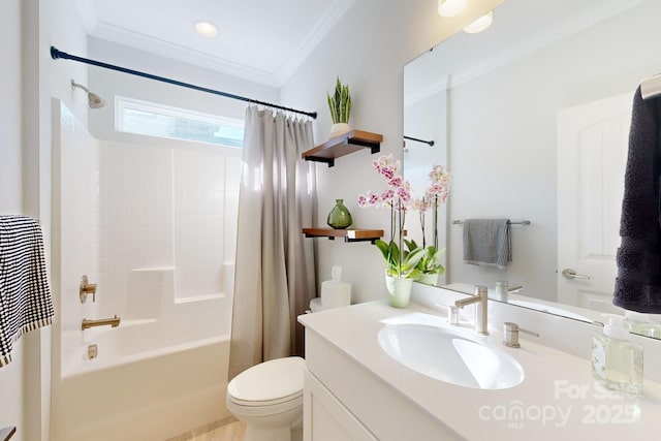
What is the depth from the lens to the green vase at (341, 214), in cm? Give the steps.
Edges: (339, 198), (339, 229)
Real span across the view ≈ 18.1 cm
Apparent span = 229 - 198 = 31 px
Focal length ≈ 270 px
Depth = focal length · real span / apparent span = 270 · 18.1 / 31 = 157.6 cm
